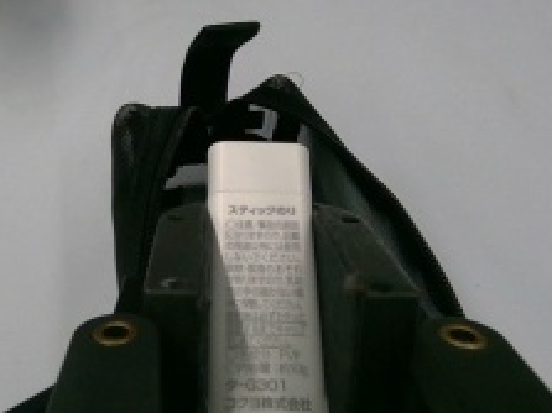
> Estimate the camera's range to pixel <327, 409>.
0.09 meters
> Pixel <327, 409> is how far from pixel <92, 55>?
0.23 meters
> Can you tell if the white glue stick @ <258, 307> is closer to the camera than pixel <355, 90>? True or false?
True
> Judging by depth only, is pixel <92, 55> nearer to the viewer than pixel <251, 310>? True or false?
False
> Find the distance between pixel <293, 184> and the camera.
0.11 meters
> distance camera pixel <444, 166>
0.25 meters
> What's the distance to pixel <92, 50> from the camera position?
0.27 meters
